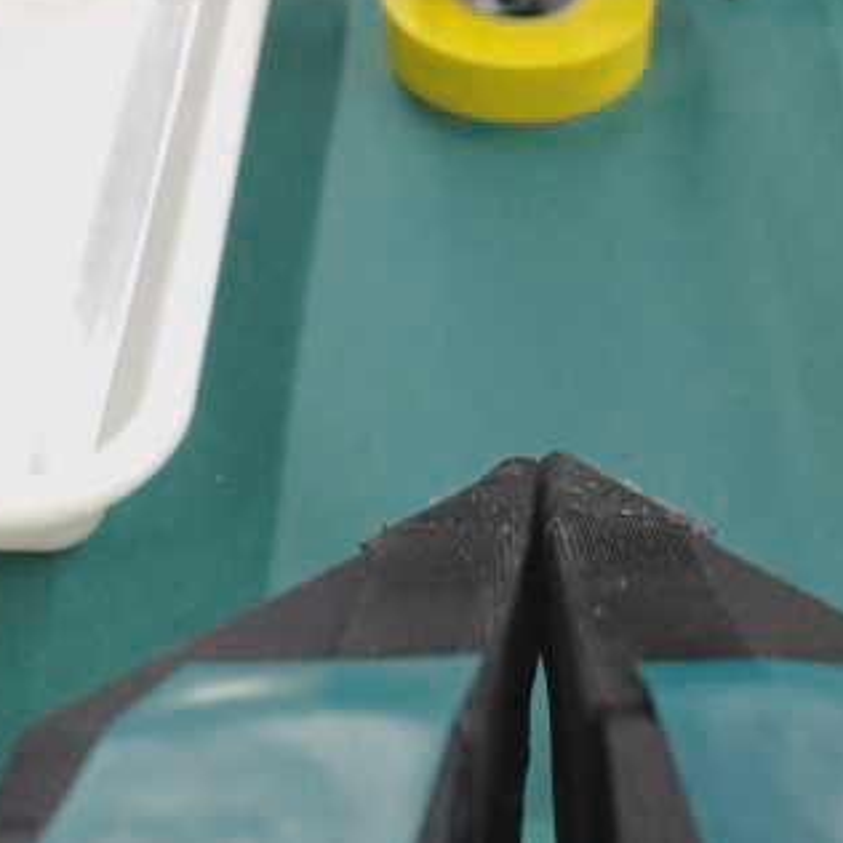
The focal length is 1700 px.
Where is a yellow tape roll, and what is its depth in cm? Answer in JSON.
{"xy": [476, 60], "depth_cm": 43.2}
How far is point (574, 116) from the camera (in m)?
0.446
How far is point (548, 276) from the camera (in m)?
0.407
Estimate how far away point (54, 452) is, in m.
0.368
